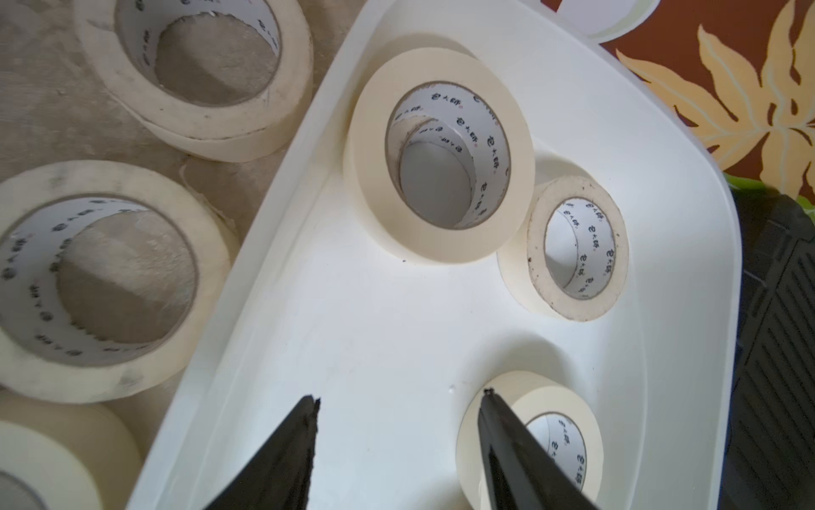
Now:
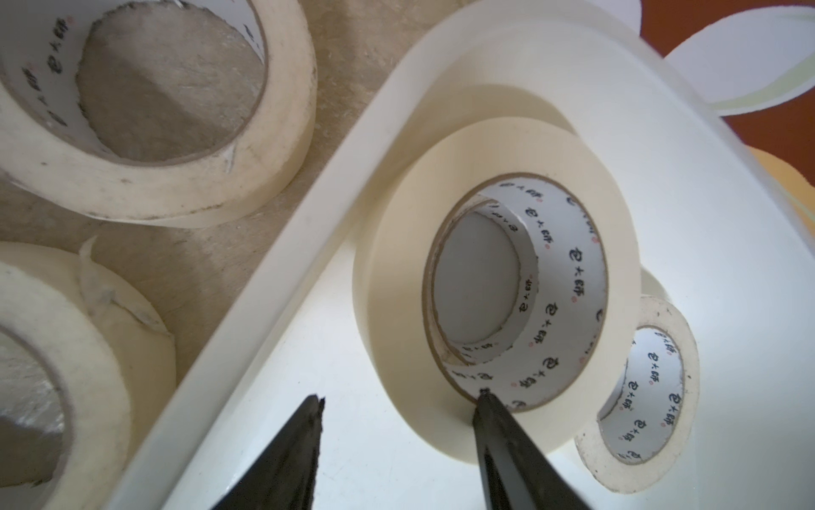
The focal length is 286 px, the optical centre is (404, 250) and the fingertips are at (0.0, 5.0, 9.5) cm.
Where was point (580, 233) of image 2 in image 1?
[488, 122]
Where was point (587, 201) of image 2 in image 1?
[486, 98]
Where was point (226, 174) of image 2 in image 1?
[265, 108]
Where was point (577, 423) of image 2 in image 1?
[503, 237]
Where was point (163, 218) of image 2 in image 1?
[231, 138]
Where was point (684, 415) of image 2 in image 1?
[618, 263]
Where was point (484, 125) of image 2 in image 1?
[411, 52]
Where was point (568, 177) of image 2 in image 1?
[471, 83]
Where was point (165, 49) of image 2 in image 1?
[207, 44]
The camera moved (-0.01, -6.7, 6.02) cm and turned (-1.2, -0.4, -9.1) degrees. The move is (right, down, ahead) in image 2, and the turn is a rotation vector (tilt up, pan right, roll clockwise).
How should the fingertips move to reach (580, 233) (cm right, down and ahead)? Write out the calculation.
In image 1: (488, 122)
Lens distortion: small, but non-square pixels can throw off triangulation
Estimated depth ≈ 11.6 cm
Right of the camera = (x - centre x) × depth / focal length = (580 - 404) × 11.6 / 286 = 7.1 cm
Down from the camera = (y - centre y) × depth / focal length = (233 - 250) × 11.6 / 286 = -0.7 cm
From the fingertips = (right, down, depth) - fingertips = (7.1, -0.7, 11.6) - (0.0, 5.0, 9.5) = (7.1, -5.7, 2.1) cm
If I closed now, would that point be between the fingertips? no
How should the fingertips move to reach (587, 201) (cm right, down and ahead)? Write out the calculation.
In image 1: (486, 98)
Lens distortion: small, but non-square pixels can throw off triangulation
Estimated depth ≈ 11.0 cm
Right of the camera = (x - centre x) × depth / focal length = (587 - 404) × 11.0 / 286 = 7.0 cm
Down from the camera = (y - centre y) × depth / focal length = (201 - 250) × 11.0 / 286 = -1.9 cm
From the fingertips = (right, down, depth) - fingertips = (7.0, -1.9, 11.0) - (0.0, 5.0, 9.5) = (7.0, -6.9, 1.5) cm
If I closed now, would that point be between the fingertips? no
